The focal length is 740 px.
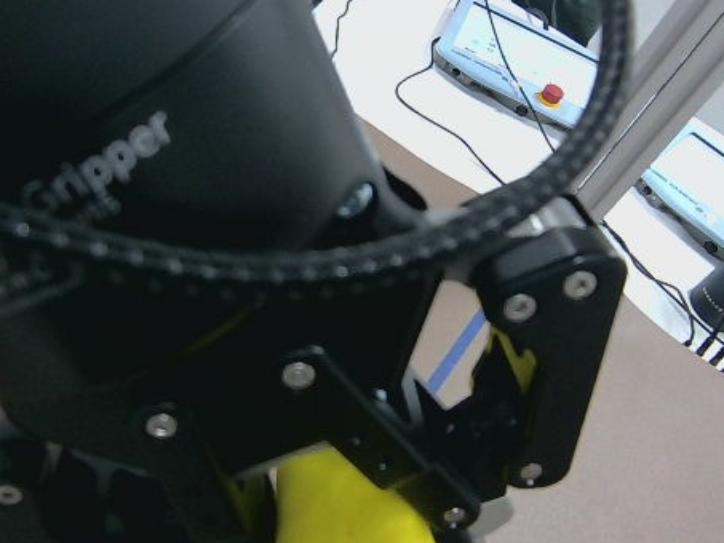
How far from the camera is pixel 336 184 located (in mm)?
117

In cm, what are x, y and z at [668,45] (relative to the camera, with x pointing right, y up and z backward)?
(22.0, 16.3, -54.3)

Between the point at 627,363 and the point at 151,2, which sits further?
the point at 627,363

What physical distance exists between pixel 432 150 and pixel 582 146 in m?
0.840

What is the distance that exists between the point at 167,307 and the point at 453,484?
0.070m

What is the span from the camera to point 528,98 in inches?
42.25

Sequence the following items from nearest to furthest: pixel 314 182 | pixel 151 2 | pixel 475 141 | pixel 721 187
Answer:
pixel 151 2 < pixel 314 182 < pixel 475 141 < pixel 721 187

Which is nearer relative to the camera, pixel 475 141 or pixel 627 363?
pixel 627 363

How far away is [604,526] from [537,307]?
0.467 metres

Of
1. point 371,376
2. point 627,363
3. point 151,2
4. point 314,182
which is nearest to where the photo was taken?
point 151,2

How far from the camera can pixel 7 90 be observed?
83mm

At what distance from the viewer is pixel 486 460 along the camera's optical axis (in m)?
0.149

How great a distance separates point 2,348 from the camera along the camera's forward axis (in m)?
0.103

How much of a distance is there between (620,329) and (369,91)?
18.50 inches

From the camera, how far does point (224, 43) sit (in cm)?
9.5

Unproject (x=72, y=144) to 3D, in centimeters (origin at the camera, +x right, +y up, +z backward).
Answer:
(-3.6, 1.6, -8.9)

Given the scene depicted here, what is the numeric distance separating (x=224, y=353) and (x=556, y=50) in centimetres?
121.0

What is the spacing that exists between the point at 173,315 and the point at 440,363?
48.0 centimetres

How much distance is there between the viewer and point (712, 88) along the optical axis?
1.800 ft

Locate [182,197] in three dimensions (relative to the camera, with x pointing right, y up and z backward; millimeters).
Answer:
(-24, 10, -99)

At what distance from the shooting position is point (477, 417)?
0.147 m

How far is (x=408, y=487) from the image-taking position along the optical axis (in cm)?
14.5
